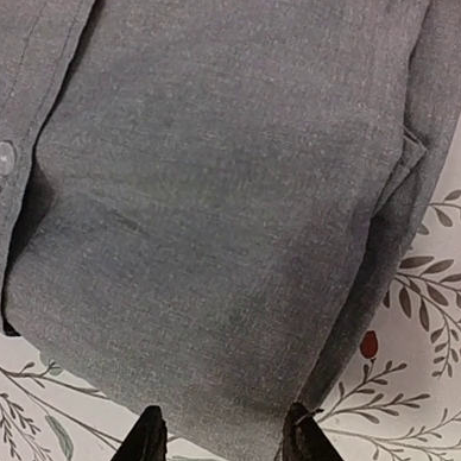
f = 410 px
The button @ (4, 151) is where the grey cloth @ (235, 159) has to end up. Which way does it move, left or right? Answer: left
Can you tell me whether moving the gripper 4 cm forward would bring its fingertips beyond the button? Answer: no
